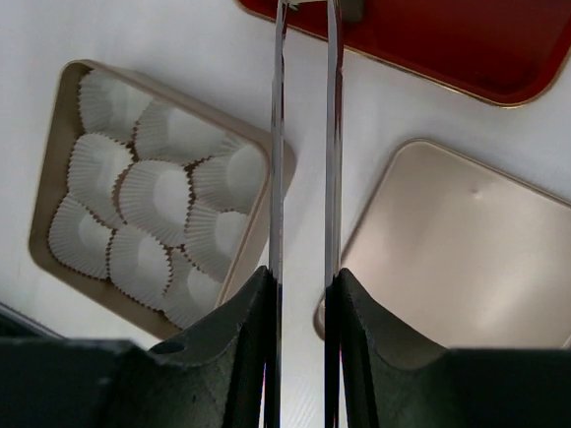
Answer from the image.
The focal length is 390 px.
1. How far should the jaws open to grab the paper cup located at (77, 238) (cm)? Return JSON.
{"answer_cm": 6.0}
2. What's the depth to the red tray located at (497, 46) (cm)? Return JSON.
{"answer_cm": 25.4}
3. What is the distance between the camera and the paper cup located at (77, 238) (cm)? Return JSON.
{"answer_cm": 36.7}
